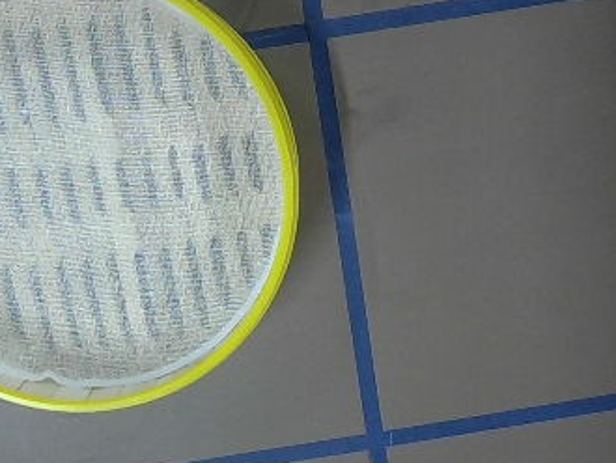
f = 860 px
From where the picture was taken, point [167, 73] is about 0.442 m away.
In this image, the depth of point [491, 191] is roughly 0.482 m.
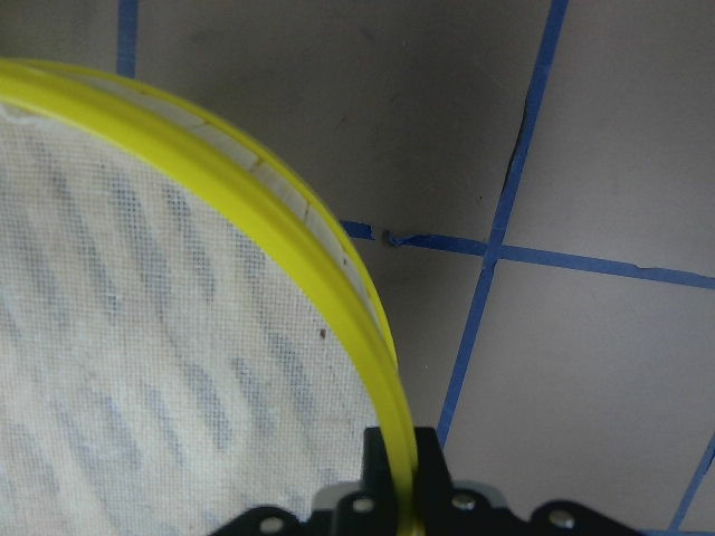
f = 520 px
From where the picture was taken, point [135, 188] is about 0.166 m away.
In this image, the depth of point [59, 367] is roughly 0.189 m.
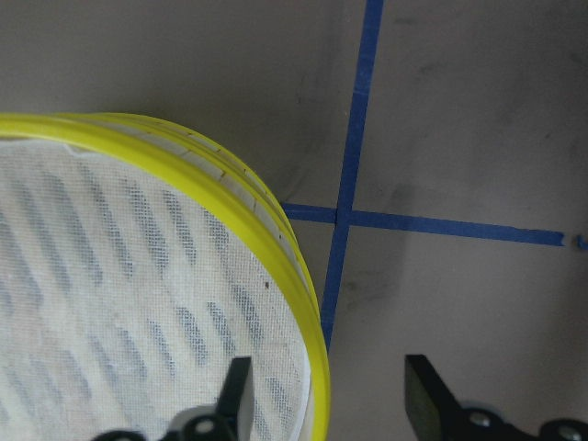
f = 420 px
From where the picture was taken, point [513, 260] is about 0.293 m away.
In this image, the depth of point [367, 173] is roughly 0.270 m.
